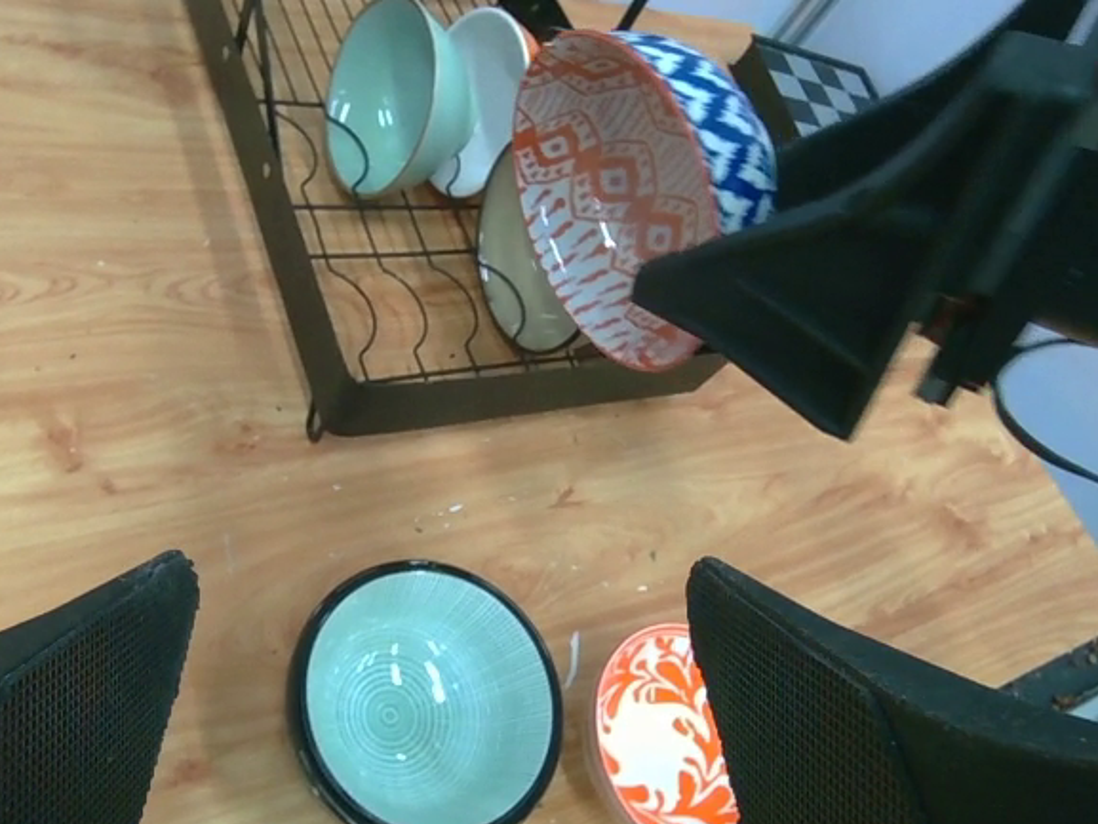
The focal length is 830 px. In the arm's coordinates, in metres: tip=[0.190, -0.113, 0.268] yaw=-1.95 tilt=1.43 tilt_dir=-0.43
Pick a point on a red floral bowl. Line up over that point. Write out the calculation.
Red floral bowl: at (659, 743)
Where the gripper would land: (227, 796)
Gap right in the image: about 0.218 m
Gap up in the image: about 0.041 m
Image right, in the arm's axes = (cos(yaw), sin(yaw)) = (cos(-1.95), sin(-1.95)) = (-0.370, -0.929)
Image up, in the arm's axes = (-sin(yaw), cos(yaw)) = (0.929, -0.370)
Move = gap right * image right + gap up * image up = 0.218 * (-0.370, -0.929) + 0.041 * (0.929, -0.370) = (-0.043, -0.218) m
Goal = tip + move = (0.190, -0.113) + (-0.043, -0.218) = (0.147, -0.331) m
Distance to move = sqrt((-0.043)^2 + (-0.218)^2) = 0.222 m
Lined up to begin with (within 0.02 m)? 0.222 >= 0.02, so no
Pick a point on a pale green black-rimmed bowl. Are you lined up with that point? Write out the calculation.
Pale green black-rimmed bowl: at (432, 701)
Where the gripper would land: (227, 796)
Gap right in the image: about 0.081 m
Gap up in the image: about 0.042 m
Image right, in the arm's axes = (cos(yaw), sin(yaw)) = (cos(-1.95), sin(-1.95)) = (-0.370, -0.929)
Image up, in the arm's axes = (-sin(yaw), cos(yaw)) = (0.929, -0.370)
Move = gap right * image right + gap up * image up = 0.081 * (-0.370, -0.929) + 0.042 * (0.929, -0.370) = (0.009, -0.091) m
Goal = tip + move = (0.190, -0.113) + (0.009, -0.091) = (0.199, -0.204) m
Distance to move = sqrt(0.009^2 + (-0.091)^2) = 0.091 m
Lined up (within 0.02 m)? 0.091 >= 0.02, so no
